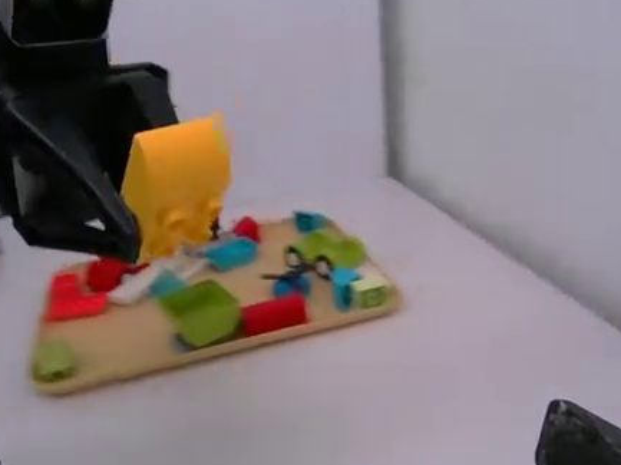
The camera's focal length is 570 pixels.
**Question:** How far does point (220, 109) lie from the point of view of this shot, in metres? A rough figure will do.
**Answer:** Roughly 0.83m from the viewpoint.

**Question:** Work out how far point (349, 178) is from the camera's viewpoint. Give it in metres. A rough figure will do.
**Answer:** I'd say 0.95m.

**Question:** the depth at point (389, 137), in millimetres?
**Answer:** Close to 942mm.

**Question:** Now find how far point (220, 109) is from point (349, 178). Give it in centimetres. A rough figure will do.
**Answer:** My estimate is 25cm.

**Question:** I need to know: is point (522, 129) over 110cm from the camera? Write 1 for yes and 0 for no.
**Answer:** 0

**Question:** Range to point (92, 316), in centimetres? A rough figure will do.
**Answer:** Around 62cm.

